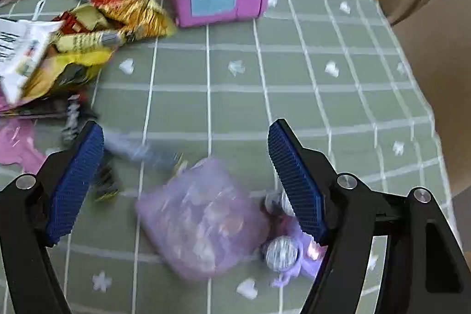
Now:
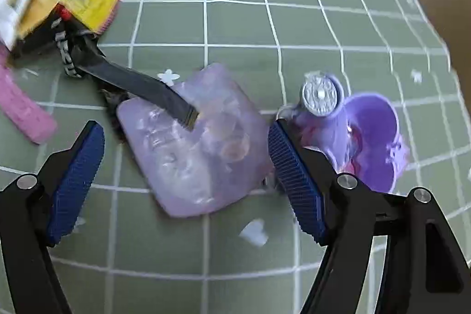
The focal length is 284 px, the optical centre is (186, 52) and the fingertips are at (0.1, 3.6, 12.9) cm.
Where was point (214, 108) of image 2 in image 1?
[213, 193]
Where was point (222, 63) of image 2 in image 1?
[221, 155]
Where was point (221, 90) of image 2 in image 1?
[219, 178]
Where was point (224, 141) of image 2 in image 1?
[222, 220]
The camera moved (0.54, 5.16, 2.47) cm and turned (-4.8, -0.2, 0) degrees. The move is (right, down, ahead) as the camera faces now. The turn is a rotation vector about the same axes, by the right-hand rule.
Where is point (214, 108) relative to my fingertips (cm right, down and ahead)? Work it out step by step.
In image 1: (213, 193)
Lens distortion: too large to triangulate
Depth ≈ 16.3 cm
Right of the camera = (x - centre x) × depth / focal length = (214 - 186) × 16.3 / 284 = 1.6 cm
Down from the camera = (y - centre y) × depth / focal length = (108 - 52) × 16.3 / 284 = 3.2 cm
From the fingertips = (right, down, depth) - fingertips = (1.6, 3.2, 16.3) - (0.1, 3.6, 12.9) = (1.5, -0.4, 3.4) cm
Would closing now pinch that exact spot? no
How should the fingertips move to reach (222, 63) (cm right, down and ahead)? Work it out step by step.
In image 1: (221, 155)
Lens distortion: small
Corrected for the turn = (221, 155) rotated by (4.8, 0.2, 0) degrees = (221, 129)
Shift in y = 129 - 63 = 66 px
Pixels from centre = 129 - 52 = 77 px
Depth = (focal length × move down - pixels from centre × move ahead) / shift = (284 × 5.16 - 77 × 2.47) / 66 = (1465.44 - 190.19) / 66 = 1275.25 / 66 = 19.3 cm
Right of the camera = (x - centre x) × depth / focal length = (222 - 186) × 19.3 / 284 = 2.4 cm
Down from the camera = (y - centre y) × depth / focal length = (63 - 52) × 19.3 / 284 = 0.7 cm
From the fingertips = (right, down, depth) - fingertips = (2.4, 0.7, 19.3) - (0.1, 3.6, 12.9) = (2.3, -2.9, 6.4) cm
Would closing now pinch that exact spot? no
